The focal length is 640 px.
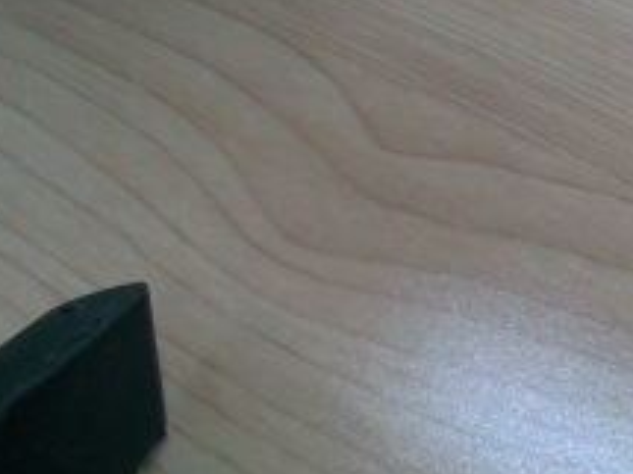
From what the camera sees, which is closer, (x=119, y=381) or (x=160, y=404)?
(x=119, y=381)

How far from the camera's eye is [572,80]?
0.409ft

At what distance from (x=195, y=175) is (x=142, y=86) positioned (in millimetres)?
26

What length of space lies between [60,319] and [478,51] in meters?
0.095

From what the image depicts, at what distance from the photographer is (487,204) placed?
0.376 feet

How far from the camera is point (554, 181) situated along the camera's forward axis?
11.5 centimetres

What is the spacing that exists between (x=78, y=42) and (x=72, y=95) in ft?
0.048

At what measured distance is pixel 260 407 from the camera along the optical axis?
104 millimetres

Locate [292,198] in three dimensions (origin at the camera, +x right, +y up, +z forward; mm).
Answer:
(-4, 7, 121)

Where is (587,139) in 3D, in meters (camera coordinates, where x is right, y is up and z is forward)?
(0.052, 0.019, 0.118)

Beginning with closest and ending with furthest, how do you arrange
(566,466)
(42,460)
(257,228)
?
(42,460)
(566,466)
(257,228)

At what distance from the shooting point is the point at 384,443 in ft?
0.321

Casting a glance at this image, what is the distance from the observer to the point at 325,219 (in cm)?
11.8

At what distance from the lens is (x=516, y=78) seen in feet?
0.416

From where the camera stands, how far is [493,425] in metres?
0.096

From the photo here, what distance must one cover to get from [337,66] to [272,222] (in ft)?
0.125

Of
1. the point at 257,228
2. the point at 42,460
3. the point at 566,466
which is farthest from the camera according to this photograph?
the point at 257,228

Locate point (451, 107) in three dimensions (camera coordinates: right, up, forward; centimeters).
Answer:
(2.7, 2.6, 12.6)

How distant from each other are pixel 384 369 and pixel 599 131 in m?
0.063

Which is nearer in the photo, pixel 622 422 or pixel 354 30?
pixel 622 422

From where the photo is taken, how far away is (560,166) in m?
0.116

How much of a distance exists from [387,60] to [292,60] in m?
0.020

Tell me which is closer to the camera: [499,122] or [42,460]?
[42,460]
